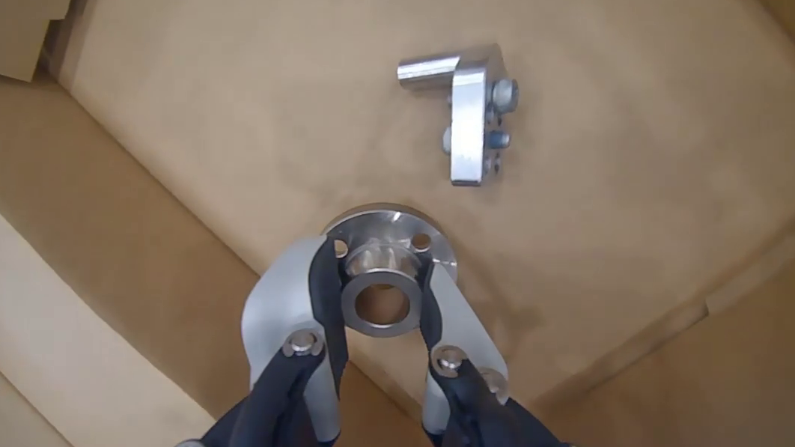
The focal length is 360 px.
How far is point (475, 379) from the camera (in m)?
0.09
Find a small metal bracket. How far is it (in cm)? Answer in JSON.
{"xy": [483, 93], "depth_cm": 11.1}
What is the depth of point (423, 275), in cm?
13.2
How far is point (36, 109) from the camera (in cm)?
16.0
